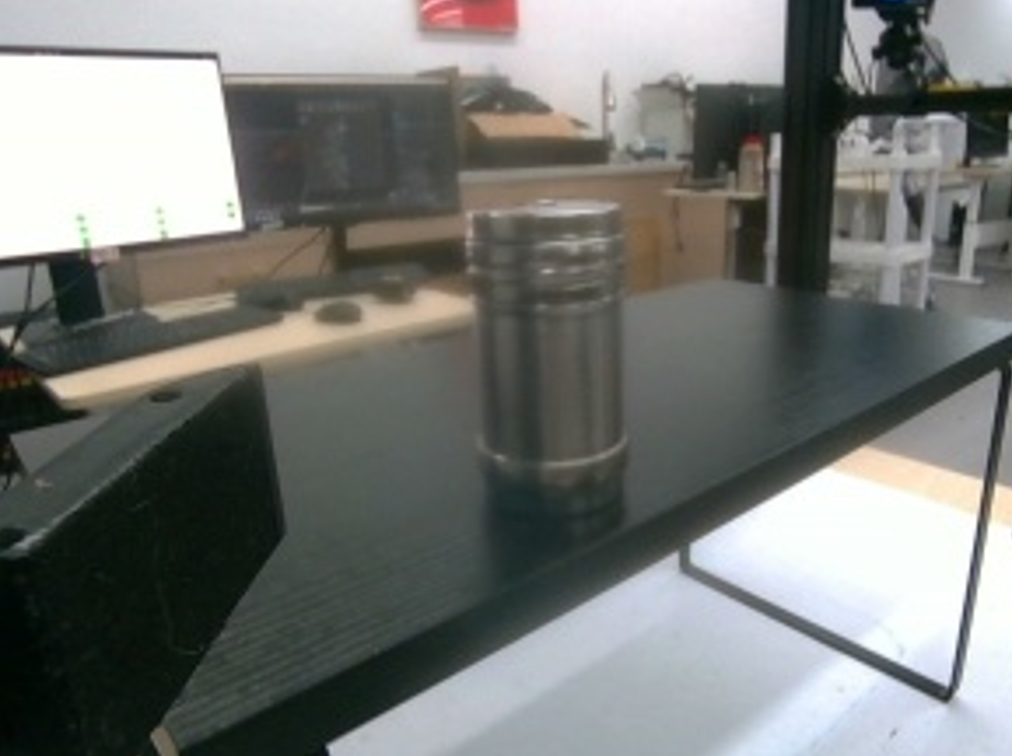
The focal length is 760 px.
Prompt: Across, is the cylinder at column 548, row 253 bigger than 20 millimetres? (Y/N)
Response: Y.

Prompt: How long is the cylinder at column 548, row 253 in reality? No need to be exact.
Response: 80 millimetres.

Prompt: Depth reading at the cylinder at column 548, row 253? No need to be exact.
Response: 183 millimetres.

